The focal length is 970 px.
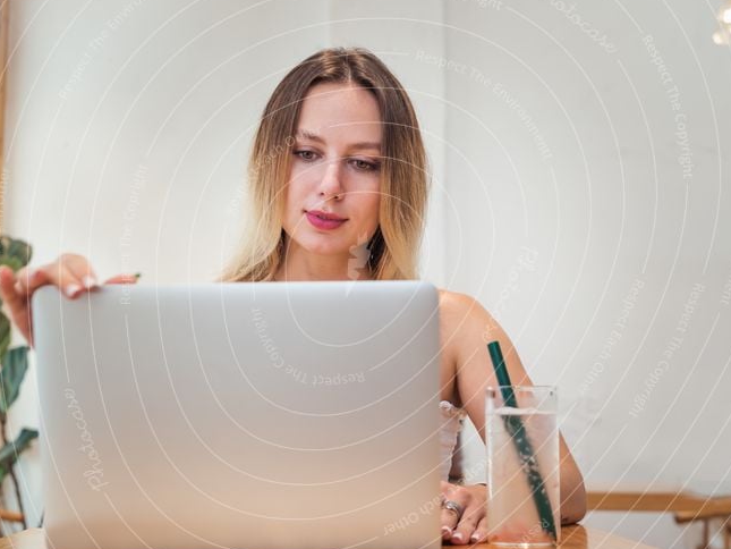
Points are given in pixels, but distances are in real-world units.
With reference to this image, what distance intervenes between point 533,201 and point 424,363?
1066 millimetres

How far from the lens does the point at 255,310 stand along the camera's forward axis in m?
0.55

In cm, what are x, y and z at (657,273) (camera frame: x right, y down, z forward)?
(44, 0, 146)

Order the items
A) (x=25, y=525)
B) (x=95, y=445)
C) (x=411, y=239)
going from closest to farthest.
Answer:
(x=95, y=445) → (x=411, y=239) → (x=25, y=525)

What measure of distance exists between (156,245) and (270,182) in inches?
23.1

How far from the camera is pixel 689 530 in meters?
1.39

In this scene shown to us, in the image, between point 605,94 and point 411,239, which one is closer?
point 411,239

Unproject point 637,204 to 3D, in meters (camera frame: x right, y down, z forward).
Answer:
(0.42, -0.11, 1.49)

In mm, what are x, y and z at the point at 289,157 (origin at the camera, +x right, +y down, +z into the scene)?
(-91, -140, 1164)

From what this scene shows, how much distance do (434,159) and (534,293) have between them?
27cm

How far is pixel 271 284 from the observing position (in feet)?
1.79

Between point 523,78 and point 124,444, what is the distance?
1.18 meters

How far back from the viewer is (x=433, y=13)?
1491mm

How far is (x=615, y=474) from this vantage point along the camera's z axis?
146 cm

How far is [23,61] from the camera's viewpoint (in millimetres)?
1703

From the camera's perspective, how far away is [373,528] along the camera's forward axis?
559mm

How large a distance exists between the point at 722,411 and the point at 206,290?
1061 millimetres

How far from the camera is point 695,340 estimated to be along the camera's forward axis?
4.74 ft

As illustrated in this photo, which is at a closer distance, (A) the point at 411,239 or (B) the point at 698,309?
(A) the point at 411,239

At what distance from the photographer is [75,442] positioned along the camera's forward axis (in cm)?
55

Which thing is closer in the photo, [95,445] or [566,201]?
[95,445]

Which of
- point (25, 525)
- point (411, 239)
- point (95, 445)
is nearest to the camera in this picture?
point (95, 445)

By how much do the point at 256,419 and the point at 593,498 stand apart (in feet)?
3.43
